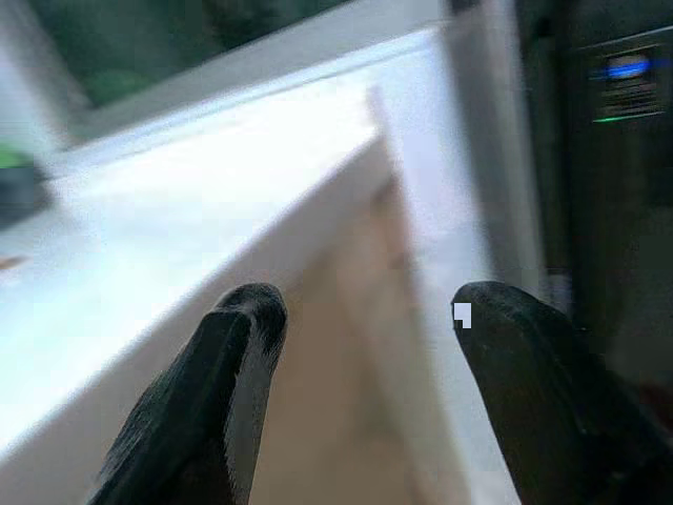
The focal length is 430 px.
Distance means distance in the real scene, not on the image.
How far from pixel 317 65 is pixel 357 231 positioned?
134 millimetres

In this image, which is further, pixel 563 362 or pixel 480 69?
pixel 480 69

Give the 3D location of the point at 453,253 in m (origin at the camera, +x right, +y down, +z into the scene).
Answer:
(0.095, -0.001, 0.355)

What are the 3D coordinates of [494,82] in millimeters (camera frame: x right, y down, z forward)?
(121, -133, 329)

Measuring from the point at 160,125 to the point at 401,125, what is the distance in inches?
10.29

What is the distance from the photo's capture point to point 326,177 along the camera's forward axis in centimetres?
25.5

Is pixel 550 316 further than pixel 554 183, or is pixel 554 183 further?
pixel 554 183

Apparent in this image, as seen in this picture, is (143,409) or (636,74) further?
(636,74)

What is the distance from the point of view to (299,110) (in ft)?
1.116

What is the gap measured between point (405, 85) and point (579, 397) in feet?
0.890

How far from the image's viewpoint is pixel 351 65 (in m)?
0.306

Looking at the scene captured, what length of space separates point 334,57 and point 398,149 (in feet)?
0.271

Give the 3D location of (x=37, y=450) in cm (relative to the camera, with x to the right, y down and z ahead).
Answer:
(-9.2, 6.0, 13.0)

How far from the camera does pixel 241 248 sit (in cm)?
20.0

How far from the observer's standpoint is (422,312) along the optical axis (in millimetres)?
398

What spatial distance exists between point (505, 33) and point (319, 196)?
0.749ft

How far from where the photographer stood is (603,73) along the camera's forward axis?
377 millimetres

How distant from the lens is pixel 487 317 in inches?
3.33

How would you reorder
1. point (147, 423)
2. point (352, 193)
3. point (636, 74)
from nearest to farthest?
point (147, 423), point (352, 193), point (636, 74)

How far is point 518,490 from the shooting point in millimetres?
73

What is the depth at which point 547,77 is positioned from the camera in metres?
0.396

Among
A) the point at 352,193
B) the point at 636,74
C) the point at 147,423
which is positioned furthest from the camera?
the point at 636,74
